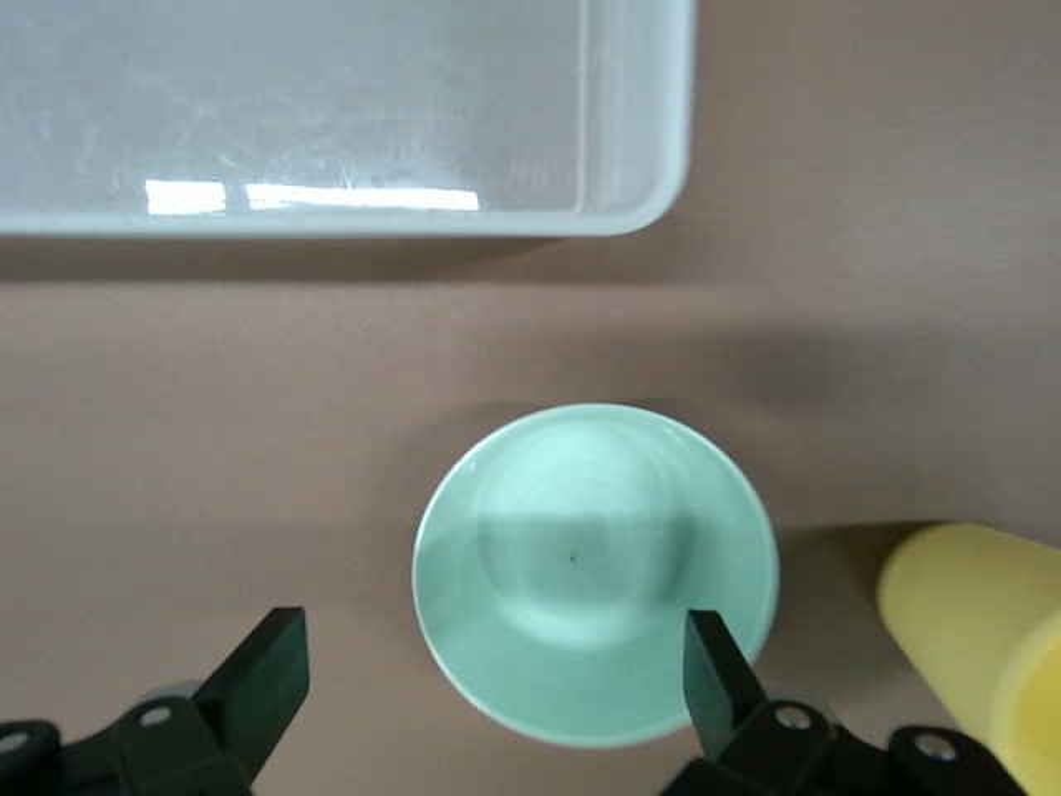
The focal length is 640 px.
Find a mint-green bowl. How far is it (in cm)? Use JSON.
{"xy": [594, 521], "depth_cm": 25.0}
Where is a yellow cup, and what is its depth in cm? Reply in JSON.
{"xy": [967, 592], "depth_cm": 20.5}
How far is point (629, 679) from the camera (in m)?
0.234
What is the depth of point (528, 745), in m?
0.267
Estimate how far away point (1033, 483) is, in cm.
24.7
